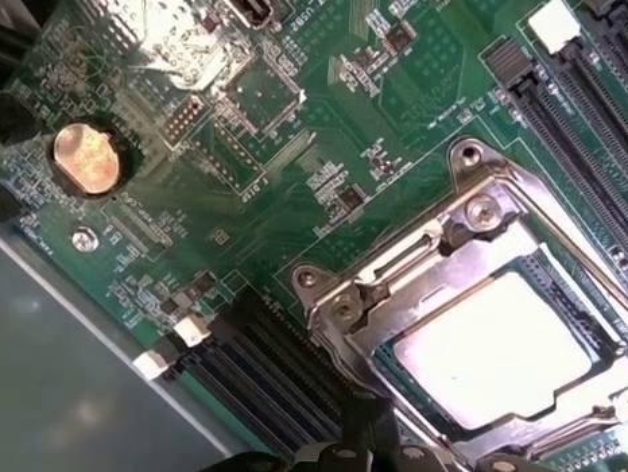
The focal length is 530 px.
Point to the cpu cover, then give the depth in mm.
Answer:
(430, 297), 140 mm

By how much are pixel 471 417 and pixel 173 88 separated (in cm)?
12.4

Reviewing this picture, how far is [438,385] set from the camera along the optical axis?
0.491 ft

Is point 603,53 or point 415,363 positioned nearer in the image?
point 603,53

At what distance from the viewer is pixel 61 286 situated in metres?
0.168

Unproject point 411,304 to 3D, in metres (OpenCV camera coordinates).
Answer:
(0.026, 0.018, 0.142)

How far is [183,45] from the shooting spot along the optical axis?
135 millimetres

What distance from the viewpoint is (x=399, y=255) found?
13.9 centimetres

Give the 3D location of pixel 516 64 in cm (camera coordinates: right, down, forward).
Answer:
(4.0, -3.3, 10.4)

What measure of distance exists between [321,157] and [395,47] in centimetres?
3.2

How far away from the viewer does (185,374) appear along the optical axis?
6.83 inches

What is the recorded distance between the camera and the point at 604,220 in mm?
129

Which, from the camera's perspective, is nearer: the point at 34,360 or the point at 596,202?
the point at 596,202

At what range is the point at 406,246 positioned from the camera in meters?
0.139

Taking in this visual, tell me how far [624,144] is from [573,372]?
61 millimetres

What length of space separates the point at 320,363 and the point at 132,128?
0.087 m

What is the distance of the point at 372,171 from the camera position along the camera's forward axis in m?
0.138

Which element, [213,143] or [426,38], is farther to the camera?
[213,143]
